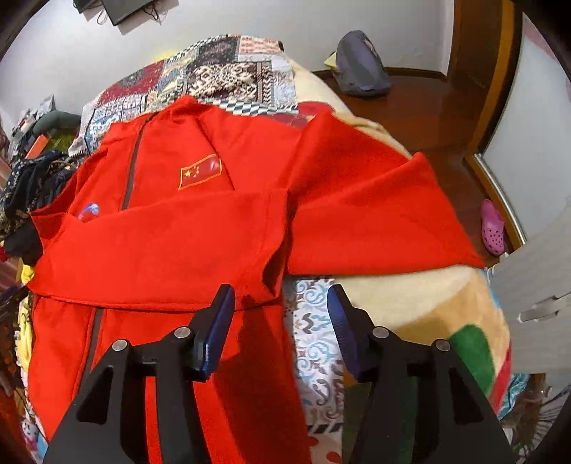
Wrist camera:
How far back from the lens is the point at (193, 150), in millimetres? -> ~251mm
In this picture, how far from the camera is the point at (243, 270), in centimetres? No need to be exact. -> ~15cm
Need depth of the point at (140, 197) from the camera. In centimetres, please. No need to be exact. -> ~23cm
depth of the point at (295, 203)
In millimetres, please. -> ~193mm
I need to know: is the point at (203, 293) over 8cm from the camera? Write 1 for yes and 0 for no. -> 1
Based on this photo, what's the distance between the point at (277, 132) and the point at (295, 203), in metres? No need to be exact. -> ~0.11m
